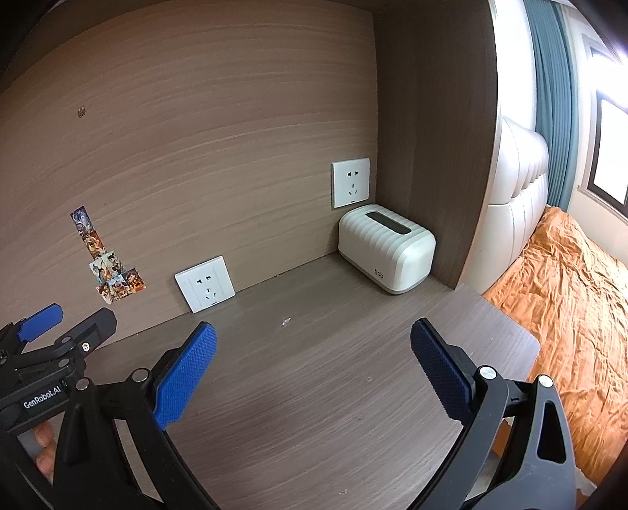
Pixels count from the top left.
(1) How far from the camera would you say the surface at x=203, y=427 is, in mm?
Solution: 220 mm
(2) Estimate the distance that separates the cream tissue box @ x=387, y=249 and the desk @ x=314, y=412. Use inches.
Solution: 9.9 in
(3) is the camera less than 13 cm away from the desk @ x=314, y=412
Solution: no
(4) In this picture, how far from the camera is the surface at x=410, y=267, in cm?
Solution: 35.1 cm
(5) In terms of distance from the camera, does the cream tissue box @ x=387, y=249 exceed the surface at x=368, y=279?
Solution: no
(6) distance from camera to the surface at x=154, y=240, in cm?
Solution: 28.9 cm
